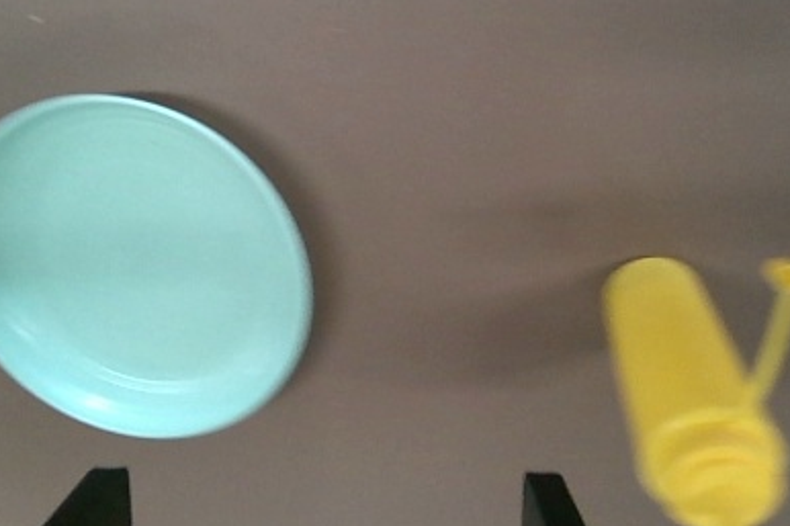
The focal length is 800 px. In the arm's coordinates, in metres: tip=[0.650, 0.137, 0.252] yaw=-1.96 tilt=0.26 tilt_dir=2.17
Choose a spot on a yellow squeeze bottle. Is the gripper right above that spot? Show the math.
Yellow squeeze bottle: at (705, 439)
Where the gripper would land: (430, 169)
Offset right in the image ≈ 0.107 m
Offset up in the image ≈ -0.055 m
Image right, in the arm's axes = (cos(yaw), sin(yaw)) = (cos(-1.96), sin(-1.96)) = (-0.379, -0.925)
Image up, in the arm's axes = (-sin(yaw), cos(yaw)) = (0.925, -0.379)
Move = offset right · image right + offset up · image up = 0.107 · (-0.379, -0.925) + (-0.055) · (0.925, -0.379) = (-0.091, -0.078) m
New position = tip + move = (0.650, 0.137) + (-0.091, -0.078) = (0.559, 0.059) m
Distance to move = √((-0.091)² + (-0.078)²) = 0.120 m
Lined up (within 0.02 m)? 0.120 ≥ 0.02, so no
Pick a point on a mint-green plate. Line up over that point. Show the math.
Mint-green plate: at (127, 260)
Where the gripper would land: (430, 169)
Offset right in the image ≈ -0.166 m
Offset up in the image ≈ -0.056 m
Image right, in the arm's axes = (cos(yaw), sin(yaw)) = (cos(-1.96), sin(-1.96)) = (-0.379, -0.925)
Image up, in the arm's axes = (-sin(yaw), cos(yaw)) = (0.925, -0.379)
Move = offset right · image right + offset up · image up = -0.166 · (-0.379, -0.925) + (-0.056) · (0.925, -0.379) = (0.011, 0.175) m
New position = tip + move = (0.650, 0.137) + (0.011, 0.175) = (0.661, 0.312) m
Distance to move = √(0.011² + 0.175²) = 0.175 m
Lined up before the move (within 0.02 m)? 0.175 ≥ 0.02, so no
